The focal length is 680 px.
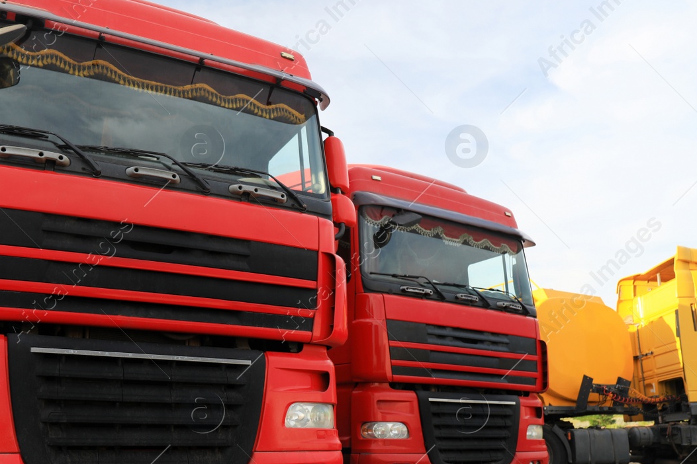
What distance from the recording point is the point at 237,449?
3.51 metres

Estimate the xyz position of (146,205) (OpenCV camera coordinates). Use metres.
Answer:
(-1.03, -0.13, 3.46)

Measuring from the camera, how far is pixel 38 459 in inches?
119

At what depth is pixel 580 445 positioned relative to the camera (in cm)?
1010

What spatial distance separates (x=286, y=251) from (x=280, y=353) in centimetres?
58

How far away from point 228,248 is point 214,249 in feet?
0.27

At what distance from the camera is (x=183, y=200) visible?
3.57 m

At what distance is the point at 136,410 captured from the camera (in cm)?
329

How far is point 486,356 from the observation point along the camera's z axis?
6.31 metres

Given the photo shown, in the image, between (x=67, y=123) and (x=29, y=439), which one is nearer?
(x=29, y=439)

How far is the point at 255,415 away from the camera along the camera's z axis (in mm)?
3596

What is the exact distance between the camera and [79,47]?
12.6ft

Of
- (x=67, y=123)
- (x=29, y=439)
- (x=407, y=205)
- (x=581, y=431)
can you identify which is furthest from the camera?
(x=581, y=431)

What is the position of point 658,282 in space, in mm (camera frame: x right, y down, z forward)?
(5101, 845, 11262)

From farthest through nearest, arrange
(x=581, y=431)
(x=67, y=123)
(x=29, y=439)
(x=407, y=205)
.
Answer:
(x=581, y=431)
(x=407, y=205)
(x=67, y=123)
(x=29, y=439)

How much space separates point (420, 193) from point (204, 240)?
3.53m

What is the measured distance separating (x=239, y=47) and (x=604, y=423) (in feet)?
31.3

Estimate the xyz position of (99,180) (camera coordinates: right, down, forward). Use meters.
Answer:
(-1.24, -0.25, 3.40)

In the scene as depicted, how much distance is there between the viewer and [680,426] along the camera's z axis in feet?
34.4

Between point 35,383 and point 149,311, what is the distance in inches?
24.5

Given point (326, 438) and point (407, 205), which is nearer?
point (326, 438)

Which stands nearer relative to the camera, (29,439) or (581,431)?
(29,439)

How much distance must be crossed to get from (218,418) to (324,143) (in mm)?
2065
